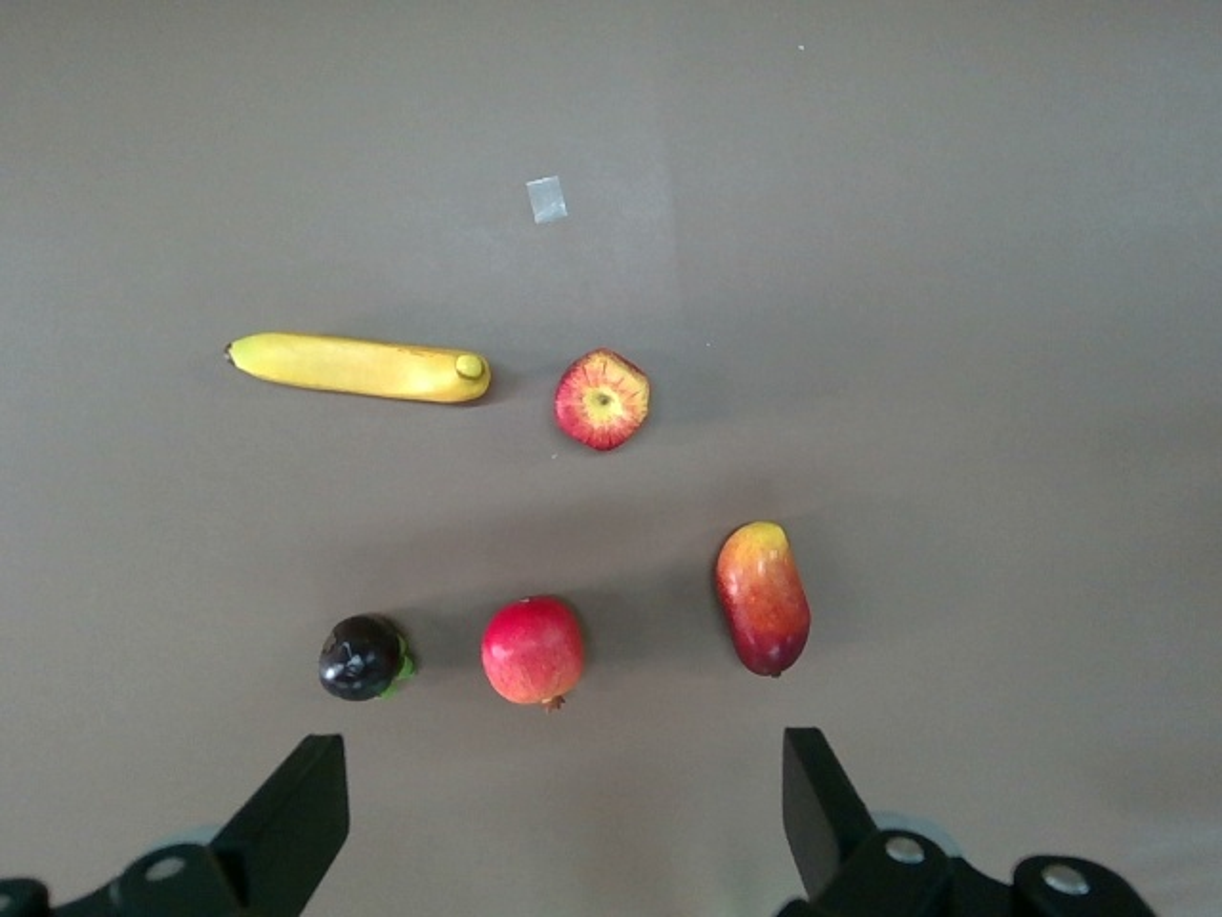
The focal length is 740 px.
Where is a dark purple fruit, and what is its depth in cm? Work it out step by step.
Location: (363, 660)
Edges: (319, 658), (409, 658)
Size in the image = 409 - 319 = 90 px
Physical size ~ 6.5 cm
Depth = focal length * physical size / size in the image = 740 * 6.5 / 90 = 53.4 cm
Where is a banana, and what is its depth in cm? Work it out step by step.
Location: (308, 362)
Edges: (227, 354), (490, 380)
Size in the image = sqrt((490 - 227)**2 + (380 - 354)**2) = 264 px
Physical size ~ 18.2 cm
Depth = focal length * physical size / size in the image = 740 * 18.2 / 264 = 51.0 cm
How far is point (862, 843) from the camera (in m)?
0.111
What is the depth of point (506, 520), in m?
0.583
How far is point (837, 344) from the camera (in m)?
0.573
